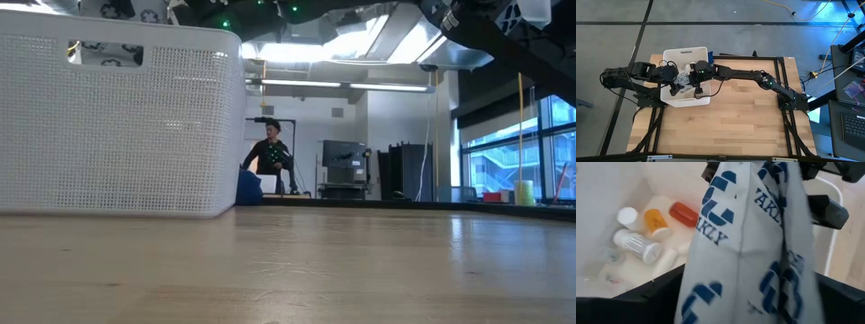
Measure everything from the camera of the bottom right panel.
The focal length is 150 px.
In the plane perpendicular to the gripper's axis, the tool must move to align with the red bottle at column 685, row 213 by 10.3 cm to the left and 0.3 cm up.
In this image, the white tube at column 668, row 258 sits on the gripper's left.
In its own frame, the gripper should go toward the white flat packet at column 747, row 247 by 0.2 cm to the right and 3.2 cm up.
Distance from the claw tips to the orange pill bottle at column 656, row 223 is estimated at 30.2 cm.
